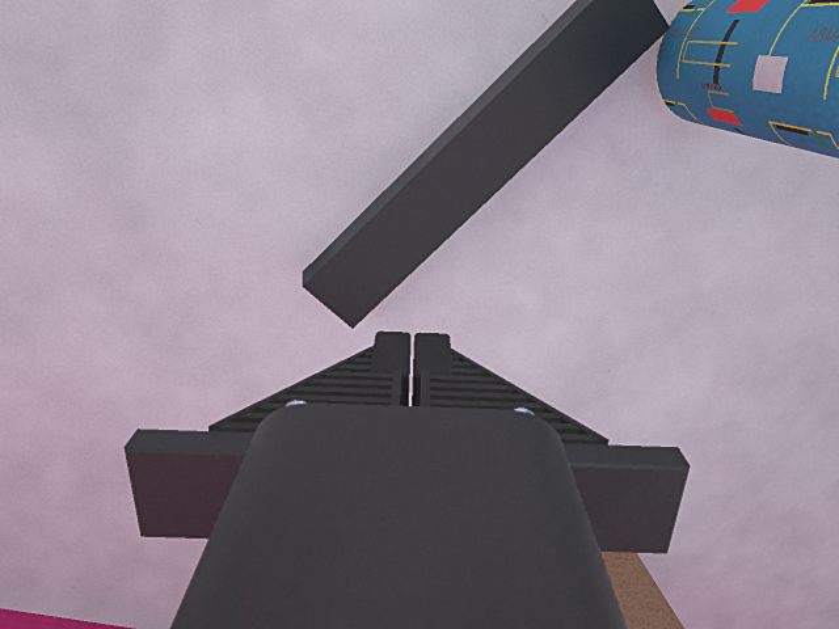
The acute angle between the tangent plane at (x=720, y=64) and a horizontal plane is 90 degrees.
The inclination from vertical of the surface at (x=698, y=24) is 0 degrees.
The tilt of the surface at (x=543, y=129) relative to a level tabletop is 0 degrees.
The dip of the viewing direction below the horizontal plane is 63 degrees.
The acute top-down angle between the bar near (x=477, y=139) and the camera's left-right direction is 43 degrees.
